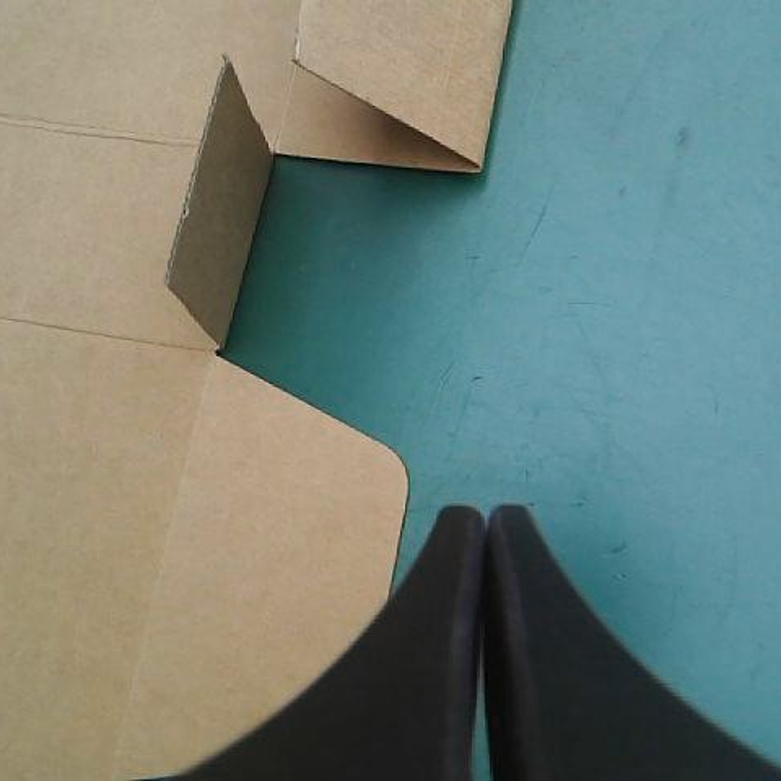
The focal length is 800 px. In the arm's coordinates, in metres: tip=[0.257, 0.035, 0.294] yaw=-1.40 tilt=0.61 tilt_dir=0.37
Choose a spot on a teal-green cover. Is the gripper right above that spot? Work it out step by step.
Teal-green cover: at (737, 326)
Where the gripper would land: (545, 550)
Error right in the picture ≈ 0.082 m
Error up in the picture ≈ 0.095 m
Picture right, in the arm's axes = (cos(yaw), sin(yaw)) = (cos(-1.40), sin(-1.40)) = (0.170, -0.985)
Picture up, in the arm's axes = (-sin(yaw), cos(yaw)) = (0.985, 0.170)
Move = error right × picture right + error up × picture up = 0.082 × (0.170, -0.985) + 0.095 × (0.985, 0.170) = (0.108, -0.065) m
New position = tip + move = (0.257, 0.035) + (0.108, -0.065) = (0.365, -0.030) m
Length of the move = √(0.108² + (-0.065)²) = 0.126 m
Lined up (within 0.02 m)? 0.126 ≥ 0.02, so no
